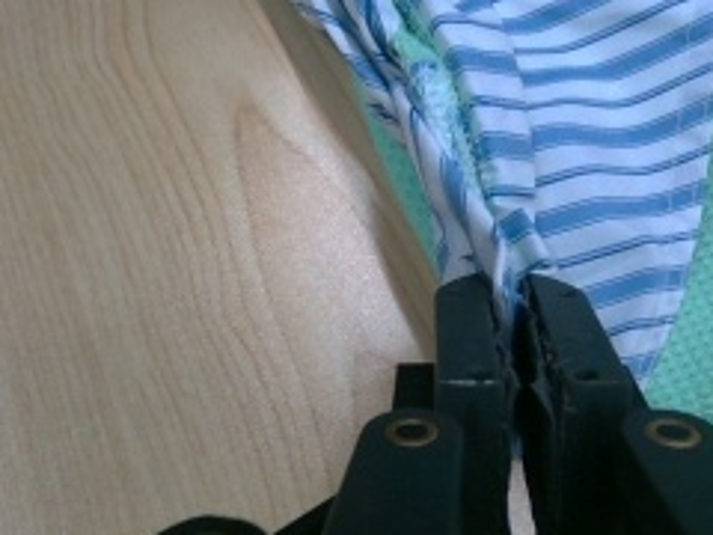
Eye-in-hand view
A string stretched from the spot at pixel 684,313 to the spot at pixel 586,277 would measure 0.7in.
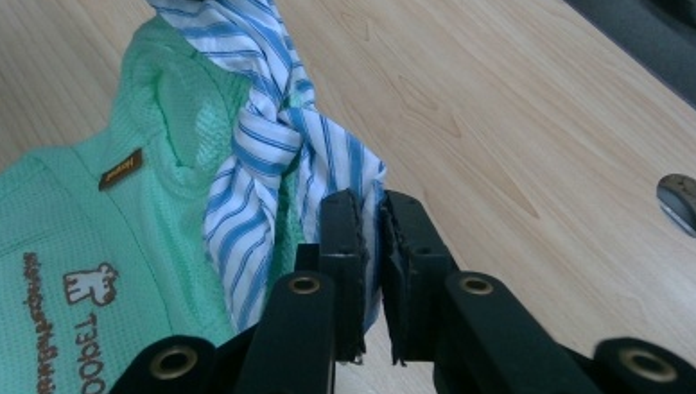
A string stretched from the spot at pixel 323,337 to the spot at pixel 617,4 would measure 61.2in.
